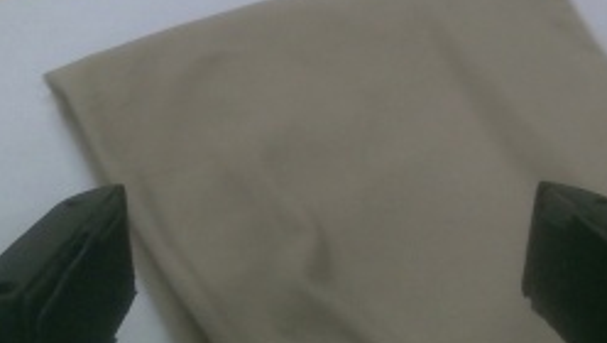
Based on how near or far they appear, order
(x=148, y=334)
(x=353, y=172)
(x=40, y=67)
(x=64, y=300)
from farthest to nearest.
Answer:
(x=40, y=67) > (x=353, y=172) > (x=148, y=334) > (x=64, y=300)

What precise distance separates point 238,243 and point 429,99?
3.14 inches

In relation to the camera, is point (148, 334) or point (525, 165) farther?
point (525, 165)

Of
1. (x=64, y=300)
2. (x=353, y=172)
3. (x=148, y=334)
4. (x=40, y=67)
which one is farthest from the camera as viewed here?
(x=40, y=67)

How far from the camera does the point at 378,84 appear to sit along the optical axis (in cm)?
17.7

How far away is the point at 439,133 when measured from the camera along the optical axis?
6.68 inches

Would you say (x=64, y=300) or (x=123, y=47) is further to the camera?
(x=123, y=47)

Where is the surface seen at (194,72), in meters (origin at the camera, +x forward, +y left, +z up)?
(0.173, 0.036, 0.032)

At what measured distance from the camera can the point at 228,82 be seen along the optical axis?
0.171 m

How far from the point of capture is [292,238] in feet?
0.473

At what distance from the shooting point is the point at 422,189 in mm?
159

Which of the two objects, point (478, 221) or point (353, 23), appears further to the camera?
point (353, 23)

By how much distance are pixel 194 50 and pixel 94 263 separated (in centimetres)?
11.2

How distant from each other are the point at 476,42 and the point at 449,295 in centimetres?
9.2

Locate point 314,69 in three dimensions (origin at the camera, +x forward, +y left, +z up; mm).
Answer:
(177, -3, 34)

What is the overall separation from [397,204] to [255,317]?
0.176 ft

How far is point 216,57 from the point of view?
0.177 meters

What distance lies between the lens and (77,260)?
0.076 m

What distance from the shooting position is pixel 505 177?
16.4cm

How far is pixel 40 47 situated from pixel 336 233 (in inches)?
5.04

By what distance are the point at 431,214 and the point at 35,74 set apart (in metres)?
0.141

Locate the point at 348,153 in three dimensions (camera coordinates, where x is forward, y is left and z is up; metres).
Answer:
(0.162, -0.013, 0.005)

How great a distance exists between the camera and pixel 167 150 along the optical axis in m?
0.156
